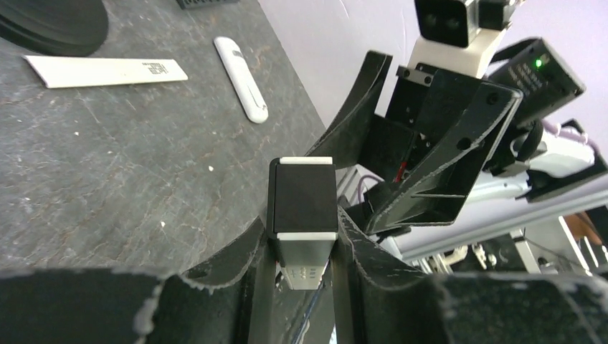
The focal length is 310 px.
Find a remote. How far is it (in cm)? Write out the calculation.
Location: (242, 80)
Endpoints: (222, 36), (262, 122)
Apparent span = √((262 - 222)² + (122 - 36)²) = 95 px
Physical span ≈ 14.6 cm
Distance = focal length · physical span / apparent span = 310 · 14.6 / 95 = 47.6 cm
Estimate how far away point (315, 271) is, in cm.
14.1
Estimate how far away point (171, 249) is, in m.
0.267
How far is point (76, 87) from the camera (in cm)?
25.1
